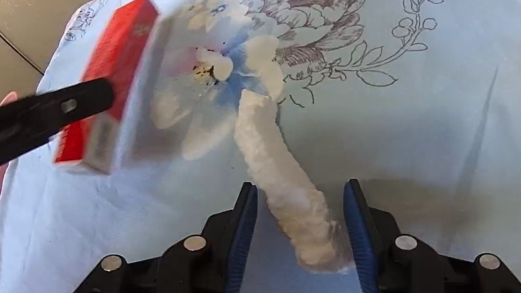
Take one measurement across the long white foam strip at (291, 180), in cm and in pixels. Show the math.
True size ≈ 2.0 cm
Edge pixels: (266, 194), (306, 173)
Size in pixels = √((306 − 266)² + (194 − 173)²) = 45 px
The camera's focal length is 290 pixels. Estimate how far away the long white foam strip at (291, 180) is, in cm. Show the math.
Depth = focal length × true size / size in pixels = 290 × 2.0 / 45 = 12.9 cm
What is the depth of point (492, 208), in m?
0.104
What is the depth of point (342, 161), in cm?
13.6
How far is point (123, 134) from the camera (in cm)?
18.0
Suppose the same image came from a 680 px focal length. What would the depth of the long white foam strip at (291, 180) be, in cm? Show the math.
Depth = focal length × true size / size in pixels = 680 × 2.0 / 45 = 30.2 cm
